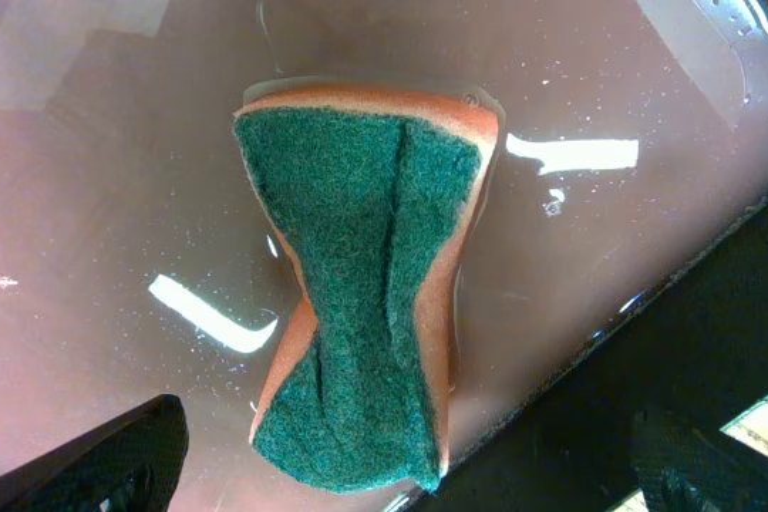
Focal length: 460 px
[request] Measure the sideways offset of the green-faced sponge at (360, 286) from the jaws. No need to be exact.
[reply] 10 mm to the left
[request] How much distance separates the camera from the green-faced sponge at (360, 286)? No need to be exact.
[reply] 97 mm
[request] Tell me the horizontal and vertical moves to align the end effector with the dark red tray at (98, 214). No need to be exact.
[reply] 77 mm to the left, 32 mm up
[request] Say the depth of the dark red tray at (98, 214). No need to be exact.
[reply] 114 mm
